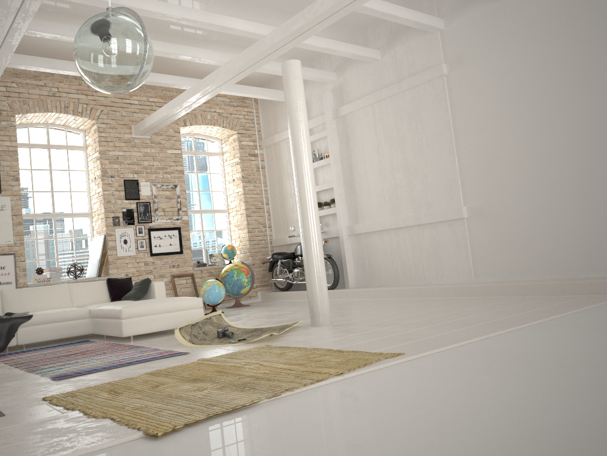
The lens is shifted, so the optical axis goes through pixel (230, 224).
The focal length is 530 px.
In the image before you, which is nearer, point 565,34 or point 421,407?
point 421,407

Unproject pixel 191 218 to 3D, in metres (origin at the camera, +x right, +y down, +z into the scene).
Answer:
(-0.86, -0.14, 11.49)

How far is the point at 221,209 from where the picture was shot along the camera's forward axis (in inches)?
471

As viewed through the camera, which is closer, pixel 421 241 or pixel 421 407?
pixel 421 407

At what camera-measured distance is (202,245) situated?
1157cm

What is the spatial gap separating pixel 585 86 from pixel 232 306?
668 cm

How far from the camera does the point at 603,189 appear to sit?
6.52 meters

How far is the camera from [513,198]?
24.4 ft

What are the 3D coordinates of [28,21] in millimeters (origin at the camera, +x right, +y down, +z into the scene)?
(-2090, -2104, 5453)

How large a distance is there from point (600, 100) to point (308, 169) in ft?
12.4

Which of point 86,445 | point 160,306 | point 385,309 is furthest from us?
point 385,309

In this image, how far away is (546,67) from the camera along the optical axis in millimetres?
7010

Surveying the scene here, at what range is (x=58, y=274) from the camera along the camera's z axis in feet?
30.7

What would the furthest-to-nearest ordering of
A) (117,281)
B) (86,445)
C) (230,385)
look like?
(117,281)
(230,385)
(86,445)

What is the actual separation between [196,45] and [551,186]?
6.09 meters

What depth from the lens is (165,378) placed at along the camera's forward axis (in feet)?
12.6

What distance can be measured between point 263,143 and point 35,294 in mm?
6278

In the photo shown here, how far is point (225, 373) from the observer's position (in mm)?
3809

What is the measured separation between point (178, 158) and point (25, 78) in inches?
124

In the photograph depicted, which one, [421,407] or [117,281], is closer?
[421,407]

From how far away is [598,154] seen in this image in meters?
6.55

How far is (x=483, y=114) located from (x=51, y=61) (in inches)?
258

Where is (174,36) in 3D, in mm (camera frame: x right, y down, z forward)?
(-957, -3217, 9021)
